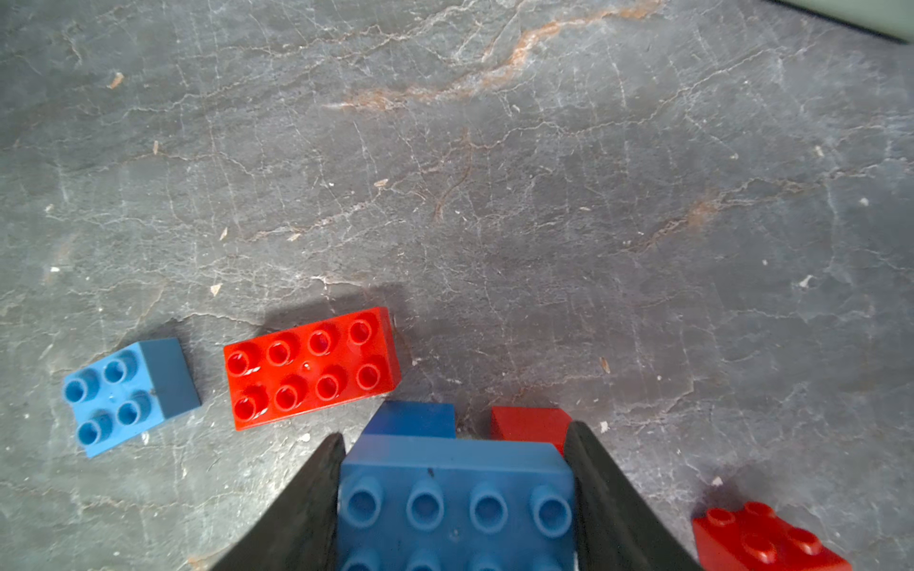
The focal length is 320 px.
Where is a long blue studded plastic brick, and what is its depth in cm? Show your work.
Pixel: (445, 504)
Endpoints: (340, 502), (573, 502)
Apparent span = 573 - 340 = 233 px
Real span ≈ 5.7 cm
Depth = focal length * real span / apparent span = 320 * 5.7 / 233 = 7.8 cm
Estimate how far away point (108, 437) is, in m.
0.12
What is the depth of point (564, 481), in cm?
8.1
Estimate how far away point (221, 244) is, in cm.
14.8
